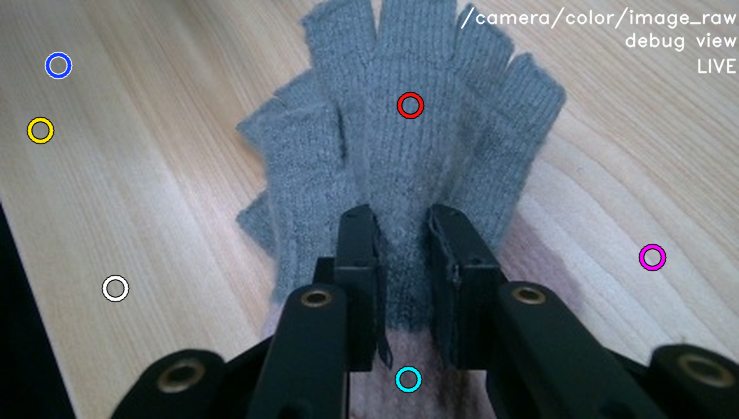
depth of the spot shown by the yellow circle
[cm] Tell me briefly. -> 20.4cm, roughly.
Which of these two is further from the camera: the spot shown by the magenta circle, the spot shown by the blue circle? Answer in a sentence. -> It's the spot shown by the blue circle.
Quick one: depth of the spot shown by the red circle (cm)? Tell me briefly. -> About 10.3cm.
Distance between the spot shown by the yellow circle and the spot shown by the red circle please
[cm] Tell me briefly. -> About 21.5cm apart.
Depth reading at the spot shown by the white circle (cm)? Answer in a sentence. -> It's roughly 17.3cm from the lens.
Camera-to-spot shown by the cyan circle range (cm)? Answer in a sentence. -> I'd estimate 9.5cm.
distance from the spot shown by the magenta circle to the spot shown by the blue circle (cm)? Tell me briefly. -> Around 31.6cm, point to point.
